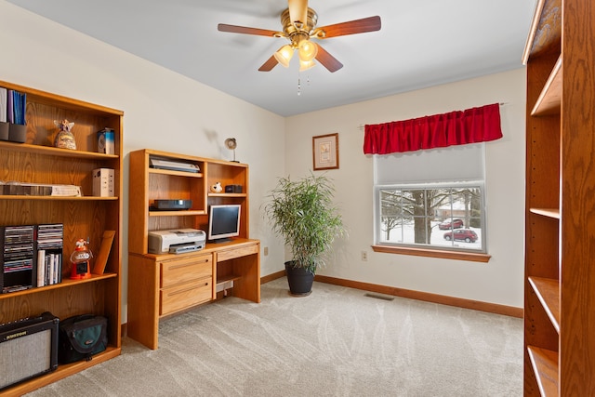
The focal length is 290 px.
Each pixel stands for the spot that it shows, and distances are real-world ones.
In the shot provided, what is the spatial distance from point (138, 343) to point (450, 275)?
10.6 feet

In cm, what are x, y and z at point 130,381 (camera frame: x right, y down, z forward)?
(-112, 123, 193)

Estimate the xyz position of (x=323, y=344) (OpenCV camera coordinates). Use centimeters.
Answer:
(22, 123, 241)

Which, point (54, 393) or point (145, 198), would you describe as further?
point (145, 198)

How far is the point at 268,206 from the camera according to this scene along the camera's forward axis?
4.29 metres

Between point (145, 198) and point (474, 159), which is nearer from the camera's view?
point (145, 198)

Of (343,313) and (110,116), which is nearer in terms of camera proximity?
(110,116)

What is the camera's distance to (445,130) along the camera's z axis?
10.6 ft

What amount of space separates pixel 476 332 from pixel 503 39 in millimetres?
2552

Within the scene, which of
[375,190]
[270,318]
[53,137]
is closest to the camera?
[53,137]

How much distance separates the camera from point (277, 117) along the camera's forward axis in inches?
178

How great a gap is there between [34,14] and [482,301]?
186 inches

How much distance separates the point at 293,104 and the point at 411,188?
196 centimetres

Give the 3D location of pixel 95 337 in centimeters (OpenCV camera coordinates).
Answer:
(-150, 103, 212)

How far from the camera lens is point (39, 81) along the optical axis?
7.00ft

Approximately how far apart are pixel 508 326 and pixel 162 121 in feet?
12.9

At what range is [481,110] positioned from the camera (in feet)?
10.0

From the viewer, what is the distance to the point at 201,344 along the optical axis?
95.1 inches

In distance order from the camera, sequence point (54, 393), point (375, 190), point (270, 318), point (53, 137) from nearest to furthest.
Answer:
1. point (54, 393)
2. point (53, 137)
3. point (270, 318)
4. point (375, 190)

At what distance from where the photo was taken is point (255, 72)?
304cm

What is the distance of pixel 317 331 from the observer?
2645 mm

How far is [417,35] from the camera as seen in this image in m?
2.35

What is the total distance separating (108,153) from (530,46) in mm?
2756
